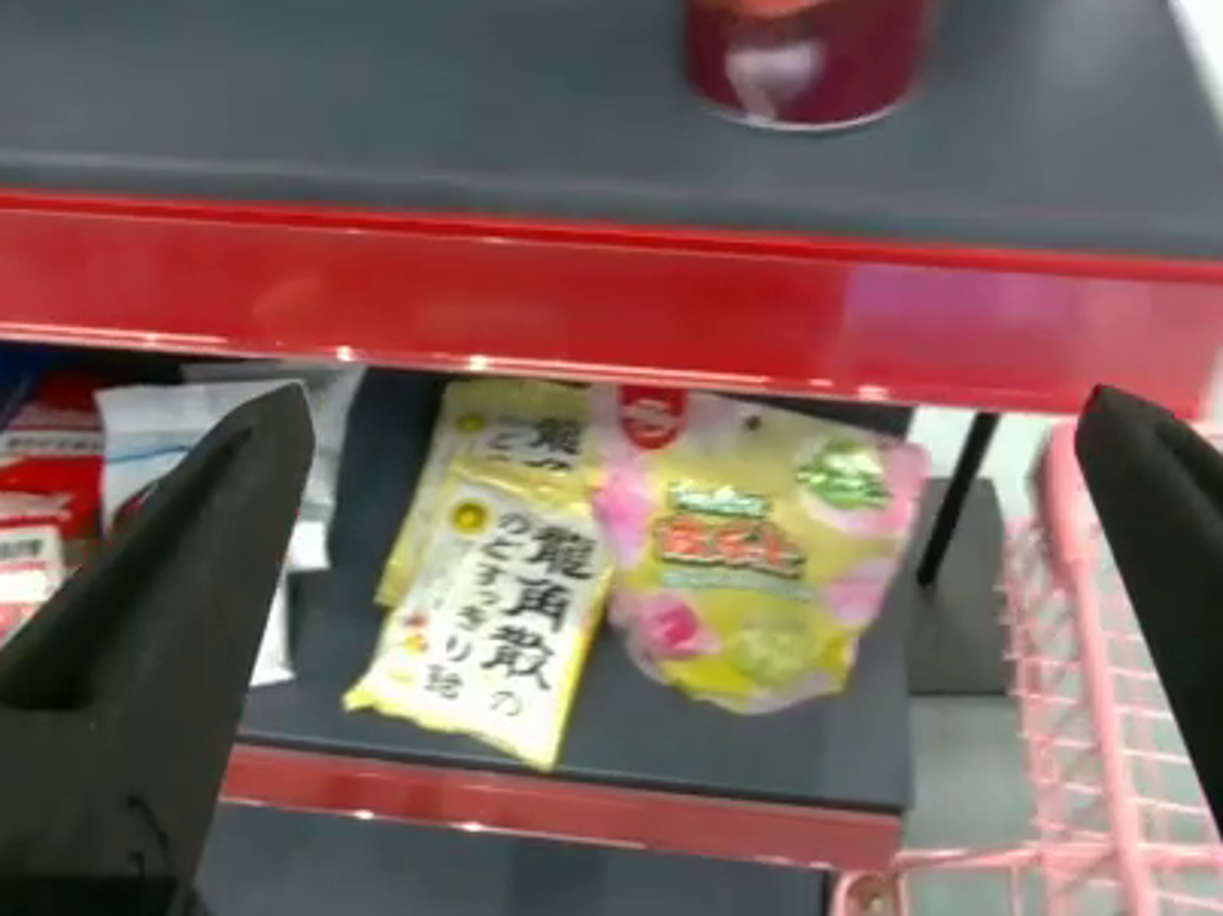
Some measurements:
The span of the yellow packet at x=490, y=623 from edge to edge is 0.118 meters.
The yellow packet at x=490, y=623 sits 0.615 meters from the camera.
